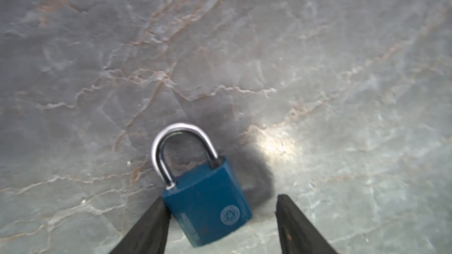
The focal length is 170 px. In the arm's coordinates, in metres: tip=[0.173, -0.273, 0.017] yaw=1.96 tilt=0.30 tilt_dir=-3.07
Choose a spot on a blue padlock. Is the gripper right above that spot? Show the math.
Blue padlock: pixel (208, 210)
Going straight down, the gripper lands at: (218, 208)
Error right in the image ≈ -0.006 m
Error up in the image ≈ 0.006 m
Image right, in the arm's axes = (cos(yaw), sin(yaw)) = (cos(1.96), sin(1.96)) = (-0.379, 0.925)
Image up, in the arm's axes = (-sin(yaw), cos(yaw)) = (-0.925, -0.379)
Move = error right × image right + error up × image up = -0.006 × (-0.379, 0.925) + 0.006 × (-0.925, -0.379) = (-0.003, -0.008) m
Goal = tip + move = (0.173, -0.273) + (-0.003, -0.008) = (0.170, -0.281) m
Distance to move = √((-0.003)² + (-0.008)²) = 0.009 m
Lined up (within 0.02 m)? 0.009 < 0.02, so yes
